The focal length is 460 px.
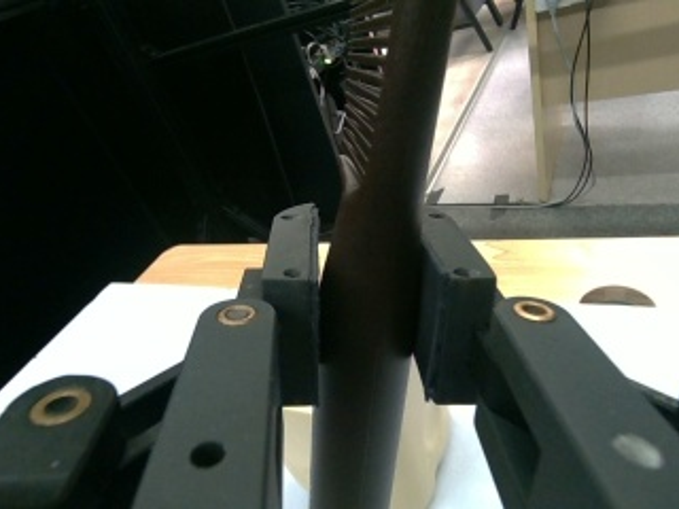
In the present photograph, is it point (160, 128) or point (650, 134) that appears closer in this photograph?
point (160, 128)

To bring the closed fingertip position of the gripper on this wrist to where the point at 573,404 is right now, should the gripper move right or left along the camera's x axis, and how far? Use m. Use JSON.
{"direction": "right", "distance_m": 0.022}

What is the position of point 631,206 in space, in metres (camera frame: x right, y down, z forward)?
(0.877, -0.144, 1.407)

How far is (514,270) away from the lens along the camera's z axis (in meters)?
0.41

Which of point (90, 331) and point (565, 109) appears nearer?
point (90, 331)

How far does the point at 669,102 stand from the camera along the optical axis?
1.80 m

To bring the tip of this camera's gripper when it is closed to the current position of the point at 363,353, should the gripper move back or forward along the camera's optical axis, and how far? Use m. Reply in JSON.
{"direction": "back", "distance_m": 0.021}

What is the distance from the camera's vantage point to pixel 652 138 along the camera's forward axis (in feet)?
5.42

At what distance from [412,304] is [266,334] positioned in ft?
0.11

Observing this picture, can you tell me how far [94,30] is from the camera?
1.10 metres

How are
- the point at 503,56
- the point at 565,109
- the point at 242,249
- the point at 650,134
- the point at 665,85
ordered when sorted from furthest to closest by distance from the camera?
1. the point at 503,56
2. the point at 650,134
3. the point at 565,109
4. the point at 665,85
5. the point at 242,249

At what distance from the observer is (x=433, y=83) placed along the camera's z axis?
77mm

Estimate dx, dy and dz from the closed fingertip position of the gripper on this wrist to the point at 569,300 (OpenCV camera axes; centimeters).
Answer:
(17.5, 2.9, 25.4)

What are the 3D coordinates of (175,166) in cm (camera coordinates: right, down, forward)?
(-48.3, -25.9, 133.8)

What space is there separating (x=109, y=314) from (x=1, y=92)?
817 millimetres

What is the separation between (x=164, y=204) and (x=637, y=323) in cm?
136.9

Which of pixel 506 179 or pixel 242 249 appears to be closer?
pixel 242 249

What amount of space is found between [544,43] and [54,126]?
1280 millimetres

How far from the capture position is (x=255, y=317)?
0.07 metres

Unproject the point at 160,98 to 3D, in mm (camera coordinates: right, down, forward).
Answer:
(-483, -419, 1221)

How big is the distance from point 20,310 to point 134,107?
1.938 ft

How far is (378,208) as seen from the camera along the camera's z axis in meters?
0.08

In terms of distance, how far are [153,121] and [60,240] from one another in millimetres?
396

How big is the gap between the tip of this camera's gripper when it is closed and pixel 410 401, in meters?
0.12

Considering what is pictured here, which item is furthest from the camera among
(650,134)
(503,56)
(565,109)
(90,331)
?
(503,56)

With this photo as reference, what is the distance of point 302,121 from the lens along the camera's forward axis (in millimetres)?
1398

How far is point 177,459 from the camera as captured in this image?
0.155 feet
